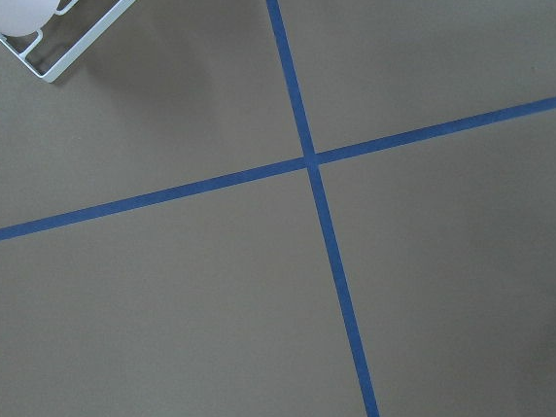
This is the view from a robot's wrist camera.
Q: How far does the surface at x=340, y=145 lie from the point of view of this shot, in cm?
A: Estimated at 38.7 cm.
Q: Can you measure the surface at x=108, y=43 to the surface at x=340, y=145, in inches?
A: Approximately 8.7 in.
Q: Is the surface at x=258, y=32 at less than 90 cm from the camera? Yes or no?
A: yes
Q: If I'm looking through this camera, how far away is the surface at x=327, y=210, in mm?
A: Approximately 386 mm.
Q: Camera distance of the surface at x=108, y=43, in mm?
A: Depth: 395 mm.
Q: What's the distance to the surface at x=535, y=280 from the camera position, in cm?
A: 37.9 cm or so.
